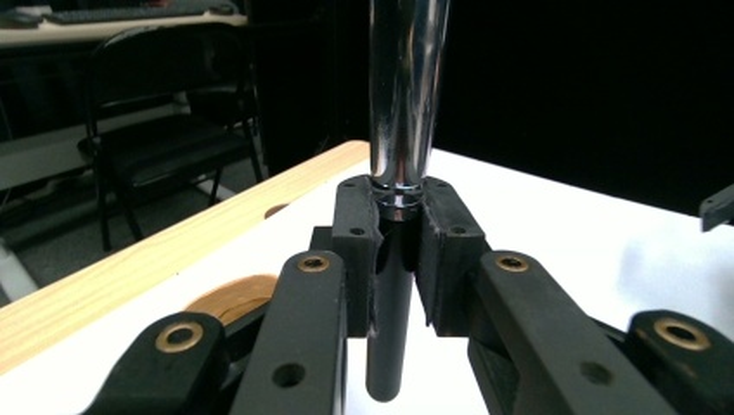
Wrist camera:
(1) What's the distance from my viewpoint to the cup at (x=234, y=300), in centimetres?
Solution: 22 cm.
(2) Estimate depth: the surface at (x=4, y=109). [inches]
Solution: 51 in.
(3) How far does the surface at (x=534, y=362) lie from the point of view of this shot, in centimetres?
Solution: 5 cm.
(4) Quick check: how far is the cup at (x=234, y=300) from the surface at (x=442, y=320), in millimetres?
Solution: 165 mm.
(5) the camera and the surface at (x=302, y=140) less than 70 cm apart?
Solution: No.
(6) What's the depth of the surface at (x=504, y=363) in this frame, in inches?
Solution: 3 in.
